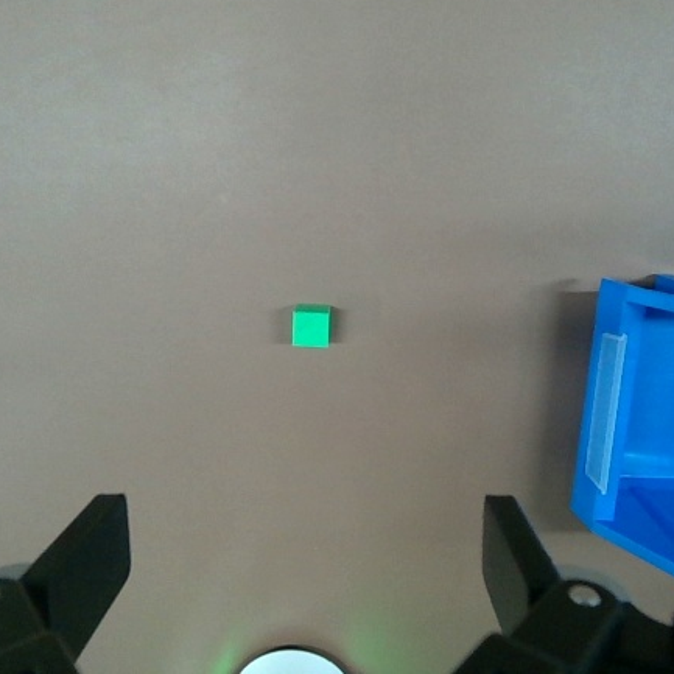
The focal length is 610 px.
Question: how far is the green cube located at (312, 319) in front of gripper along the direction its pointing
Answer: about 16.3in

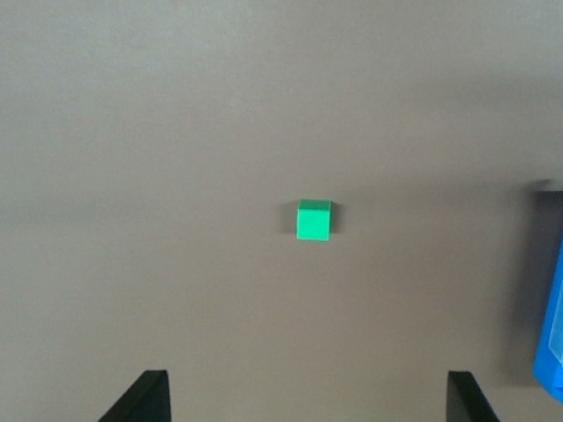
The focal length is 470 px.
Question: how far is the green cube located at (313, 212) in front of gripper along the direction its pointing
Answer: about 13.4in

